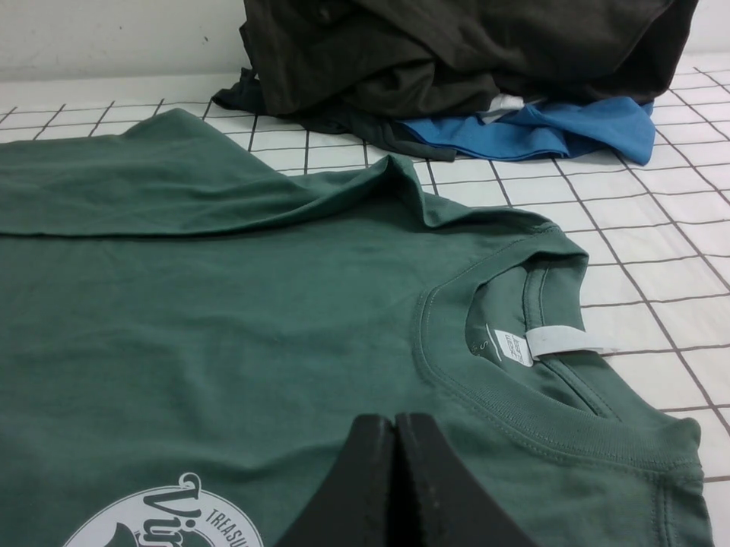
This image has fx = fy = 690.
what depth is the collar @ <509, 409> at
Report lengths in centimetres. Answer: About 30.7 centimetres.
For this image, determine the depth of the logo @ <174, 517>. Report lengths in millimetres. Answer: About 273 millimetres.
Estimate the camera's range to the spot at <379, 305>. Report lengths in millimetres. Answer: Depth: 382 millimetres.
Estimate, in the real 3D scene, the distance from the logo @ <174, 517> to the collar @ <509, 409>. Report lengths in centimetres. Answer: About 14.9 centimetres.
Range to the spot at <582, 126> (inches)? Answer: Roughly 20.3 inches from the viewpoint.
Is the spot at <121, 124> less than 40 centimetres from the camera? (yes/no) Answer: No.
